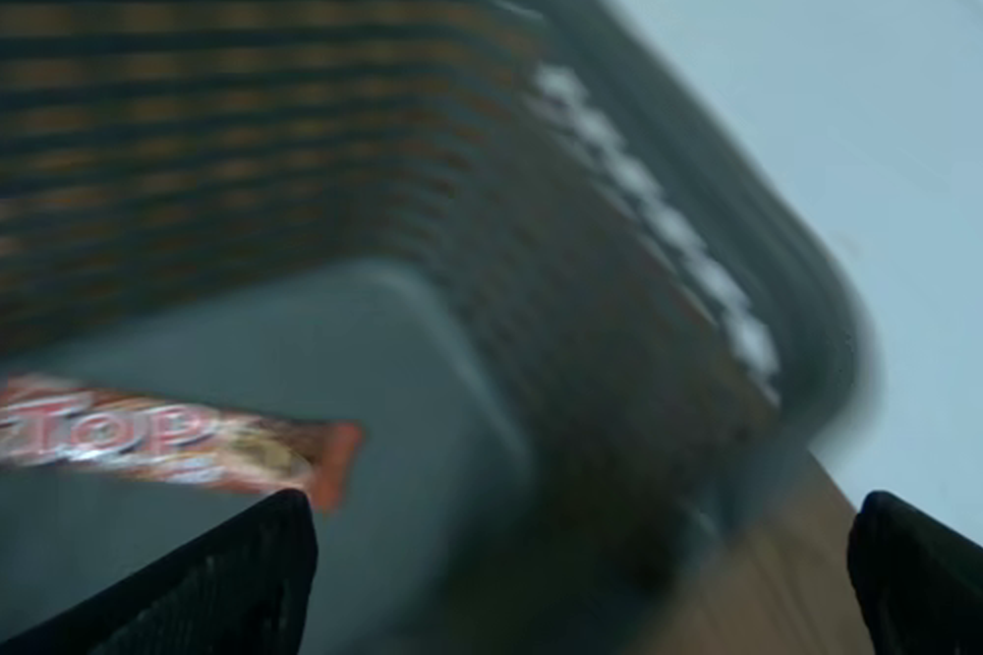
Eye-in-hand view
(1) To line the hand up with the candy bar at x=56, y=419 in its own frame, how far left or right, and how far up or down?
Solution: Left 0.267 meters / down 0.124 meters.
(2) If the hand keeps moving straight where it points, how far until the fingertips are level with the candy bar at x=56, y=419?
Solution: 0.192 meters.
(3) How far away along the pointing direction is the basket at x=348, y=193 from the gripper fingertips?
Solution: 0.316 meters.
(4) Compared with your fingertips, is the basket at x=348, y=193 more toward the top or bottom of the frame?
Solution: Top.
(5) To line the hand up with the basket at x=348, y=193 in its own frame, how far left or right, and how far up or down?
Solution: Left 0.143 meters / down 0.042 meters.
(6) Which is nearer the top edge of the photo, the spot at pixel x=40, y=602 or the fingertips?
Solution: The fingertips.
